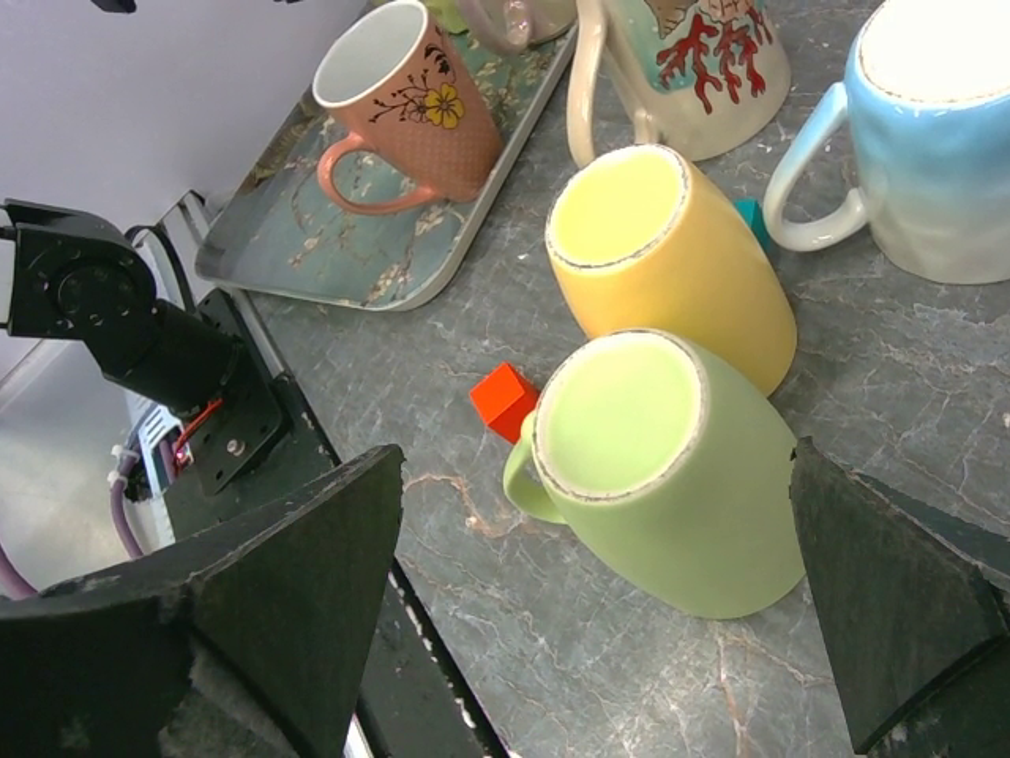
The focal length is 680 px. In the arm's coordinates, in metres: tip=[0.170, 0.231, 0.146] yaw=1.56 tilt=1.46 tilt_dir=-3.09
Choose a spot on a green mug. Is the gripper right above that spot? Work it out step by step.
Green mug: at (654, 442)
Where the gripper would land: (690, 540)
Gap right in the picture ~ 0.000 m
Gap up in the picture ~ 0.020 m
Picture right, in the arm's axes = (cos(yaw), sin(yaw)) = (cos(1.56), sin(1.56)) = (0.011, 1.000)
Picture up, in the arm's axes = (-sin(yaw), cos(yaw)) = (-1.000, 0.011)
Move = gap right * picture right + gap up * picture up = 0.000 * (0.011, 1.000) + 0.020 * (-1.000, 0.011) = (-0.020, 0.000) m
Goal = tip + move = (0.170, 0.231) + (-0.020, 0.000) = (0.150, 0.231) m
Length of the move = sqrt((-0.020)**2 + 0.000**2) = 0.02000 m
Lined up (within 0.02 m)? 0.02000 >= 0.02, so no
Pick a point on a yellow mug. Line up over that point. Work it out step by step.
Yellow mug: at (658, 264)
Where the gripper would land: (690, 540)
Gap right in the picture ~ 0.002 m
Gap up in the picture ~ 0.087 m
Picture right, in the arm's axes = (cos(yaw), sin(yaw)) = (cos(1.56), sin(1.56)) = (0.011, 1.000)
Picture up, in the arm's axes = (-sin(yaw), cos(yaw)) = (-1.000, 0.011)
Move = gap right * picture right + gap up * picture up = 0.002 * (0.011, 1.000) + 0.087 * (-1.000, 0.011) = (-0.087, 0.003) m
Goal = tip + move = (0.170, 0.231) + (-0.087, 0.003) = (0.083, 0.234) m
Length of the move = sqrt((-0.087)**2 + 0.003**2) = 0.087 m
Already lined up (within 0.02 m)? 0.087 >= 0.02, so no
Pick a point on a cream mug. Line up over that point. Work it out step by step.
Cream mug: at (692, 54)
Where the gripper would land: (690, 540)
Gap right in the picture ~ 0.013 m
Gap up in the picture ~ 0.240 m
Picture right, in the arm's axes = (cos(yaw), sin(yaw)) = (cos(1.56), sin(1.56)) = (0.011, 1.000)
Picture up, in the arm's axes = (-sin(yaw), cos(yaw)) = (-1.000, 0.011)
Move = gap right * picture right + gap up * picture up = 0.013 * (0.011, 1.000) + 0.240 * (-1.000, 0.011) = (-0.240, 0.016) m
Goal = tip + move = (0.170, 0.231) + (-0.240, 0.016) = (-0.070, 0.247) m
Length of the move = sqrt((-0.240)**2 + 0.016**2) = 0.241 m
Already lined up (within 0.02 m)? 0.241 >= 0.02, so no
